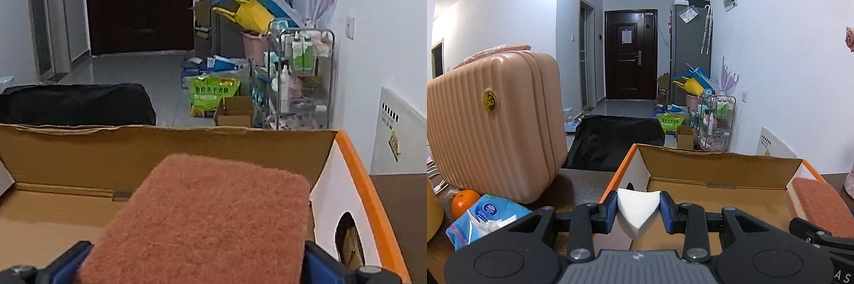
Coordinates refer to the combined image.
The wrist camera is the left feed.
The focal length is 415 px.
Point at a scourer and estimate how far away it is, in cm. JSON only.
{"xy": [204, 248], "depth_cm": 12.4}
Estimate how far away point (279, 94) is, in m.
1.837
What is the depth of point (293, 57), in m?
1.647
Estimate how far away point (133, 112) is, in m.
1.008
